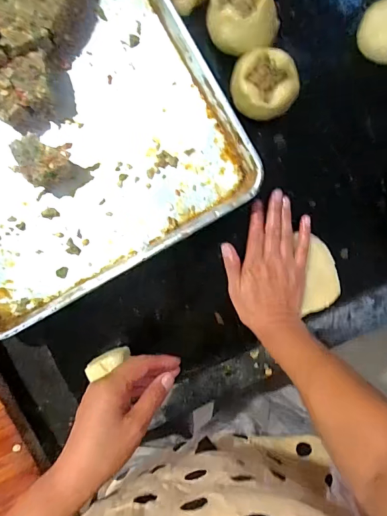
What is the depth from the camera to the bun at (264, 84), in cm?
47.2
